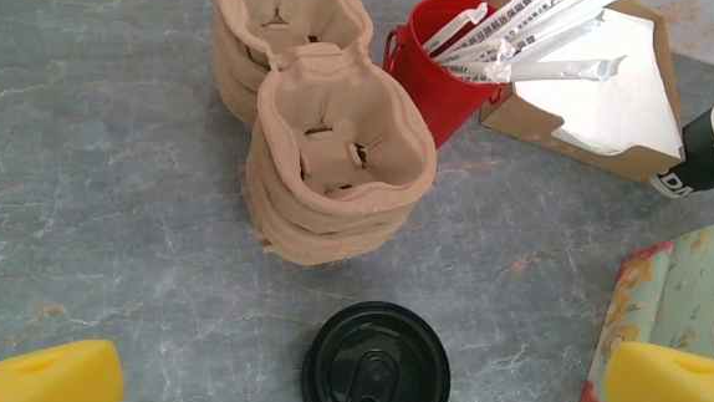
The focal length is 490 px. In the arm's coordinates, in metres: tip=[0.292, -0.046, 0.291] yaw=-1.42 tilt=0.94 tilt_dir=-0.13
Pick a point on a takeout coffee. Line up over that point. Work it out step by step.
Takeout coffee: pixel (376, 376)
Spot straight below the gripper: (224, 399)
Offset right in the picture ≈ 0.092 m
Offset up in the picture ≈ 0.014 m
Picture right, in the arm's axes = (cos(yaw), sin(yaw)) = (cos(-1.42), sin(-1.42)) = (0.150, -0.989)
Picture up, in the arm's axes = (-sin(yaw), cos(yaw)) = (0.989, 0.150)
Move = offset right × picture right + offset up × picture up = 0.092 × (0.150, -0.989) + 0.014 × (0.989, 0.150) = (0.028, -0.089) m
New position = tip + move = (0.292, -0.046) + (0.028, -0.089) = (0.320, -0.135) m
Length of the move = √(0.028² + (-0.089)²) = 0.093 m
Lined up already (within 0.02 m)? 0.093 ≥ 0.02, so no
